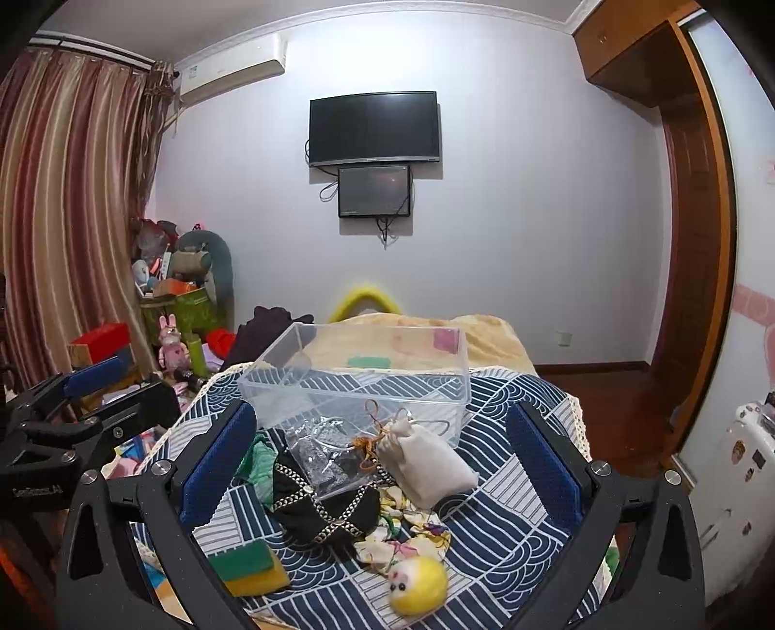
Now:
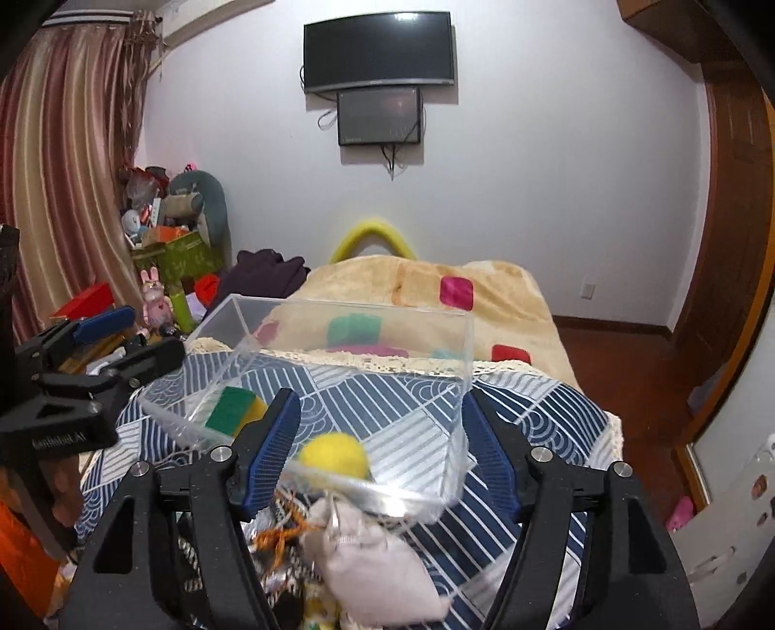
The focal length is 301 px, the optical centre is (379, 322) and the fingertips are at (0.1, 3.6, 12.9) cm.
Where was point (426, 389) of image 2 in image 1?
[437, 381]
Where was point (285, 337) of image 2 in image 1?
[322, 363]
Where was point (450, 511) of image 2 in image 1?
[459, 446]
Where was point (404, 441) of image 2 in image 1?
[427, 408]
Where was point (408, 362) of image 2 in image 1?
[420, 371]
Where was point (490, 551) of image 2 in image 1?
[489, 469]
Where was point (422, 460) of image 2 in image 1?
[441, 416]
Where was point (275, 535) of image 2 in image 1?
[365, 440]
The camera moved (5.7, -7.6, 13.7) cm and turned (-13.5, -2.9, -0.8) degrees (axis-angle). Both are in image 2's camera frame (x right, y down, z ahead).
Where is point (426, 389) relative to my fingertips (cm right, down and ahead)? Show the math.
Same point in image 1: (437, 381)
Lens distortion: small
Corrected for the turn = (437, 381) rotated by (13.5, 2.9, 0.8) degrees = (451, 310)
Disparity in y = 310 − 389 = -79 px
Pixels from centre = 310 − 322 = -12 px
Depth = (focal length × move down − pixels from centre × move ahead) ÷ disparity = (301 × (-7.6) − (-12) × 13.7) ÷ (-79) = (-2287.6 − (-164.4)) ÷ (-79) = -2123.2 ÷ (-79) = 26.9 cm
Right of the camera ≈ 4.4 cm
Down from the camera ≈ 6.2 cm
From the fingertips = (right, down, depth) − fingertips = (4.4, 6.2, 26.9) − (0.1, 3.6, 12.9) = (4.3, 2.6, 14.0) cm
Would closing now pinch that exact spot? no
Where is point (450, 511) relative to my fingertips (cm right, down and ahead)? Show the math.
Same point in image 1: (459, 446)
Lens distortion: too large to triangulate
Depth ≈ 17.8 cm
Right of the camera ≈ 5.0 cm
Down from the camera ≈ 13.3 cm
From the fingertips = (right, down, depth) − fingertips = (5.0, 13.3, 17.8) − (0.1, 3.6, 12.9) = (4.9, 9.7, 4.9) cm
Would closing now pinch that exact spot? no
